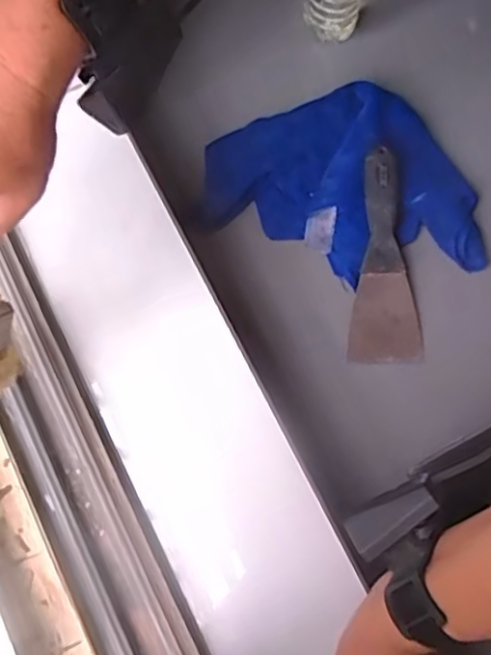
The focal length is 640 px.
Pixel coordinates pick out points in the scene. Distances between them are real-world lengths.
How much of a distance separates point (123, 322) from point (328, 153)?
26.5cm

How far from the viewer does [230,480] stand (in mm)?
603

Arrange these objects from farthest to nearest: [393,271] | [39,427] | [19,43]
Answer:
[393,271]
[39,427]
[19,43]

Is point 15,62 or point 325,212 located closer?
point 15,62

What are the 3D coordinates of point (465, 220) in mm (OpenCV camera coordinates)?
(216, -105, 612)

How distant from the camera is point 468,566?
0.359 meters

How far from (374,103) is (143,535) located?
1.540ft

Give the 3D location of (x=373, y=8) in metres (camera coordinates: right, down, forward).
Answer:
(0.143, -0.355, 0.697)

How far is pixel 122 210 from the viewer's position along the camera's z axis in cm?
54.7

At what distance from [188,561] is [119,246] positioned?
0.936 feet

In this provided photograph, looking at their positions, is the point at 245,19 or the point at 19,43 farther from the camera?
the point at 245,19

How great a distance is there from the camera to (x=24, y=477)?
1.785 ft

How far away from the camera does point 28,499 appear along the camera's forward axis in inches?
21.28

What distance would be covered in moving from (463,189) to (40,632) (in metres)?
0.546

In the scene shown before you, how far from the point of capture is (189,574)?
1.871 ft

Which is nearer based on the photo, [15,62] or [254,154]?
[15,62]

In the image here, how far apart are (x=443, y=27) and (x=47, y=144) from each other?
55.9 cm

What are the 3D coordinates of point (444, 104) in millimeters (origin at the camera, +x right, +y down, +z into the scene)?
(242, -272, 761)

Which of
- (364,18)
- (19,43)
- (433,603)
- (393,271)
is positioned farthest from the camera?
(364,18)

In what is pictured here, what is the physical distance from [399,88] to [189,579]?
0.588 m

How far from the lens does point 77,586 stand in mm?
519

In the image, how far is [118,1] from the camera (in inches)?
13.89

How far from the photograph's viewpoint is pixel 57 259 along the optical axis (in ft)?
1.765
